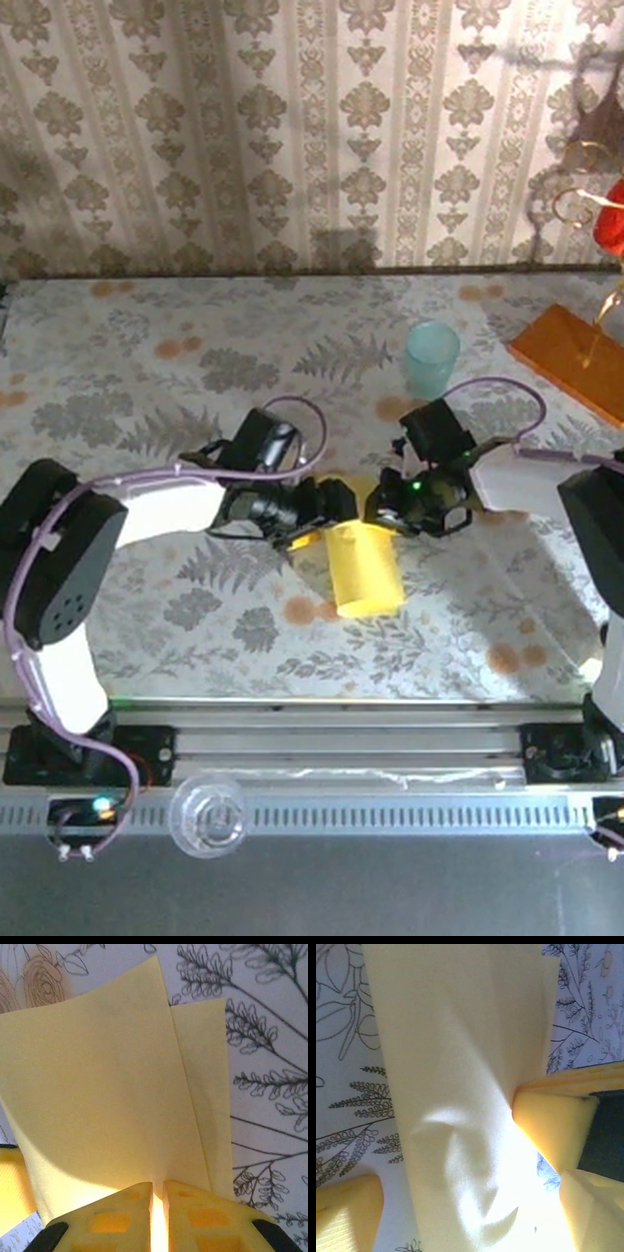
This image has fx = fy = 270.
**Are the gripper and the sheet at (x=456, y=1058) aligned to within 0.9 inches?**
No

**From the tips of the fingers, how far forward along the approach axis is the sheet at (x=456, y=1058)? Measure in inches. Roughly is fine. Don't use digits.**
One inch

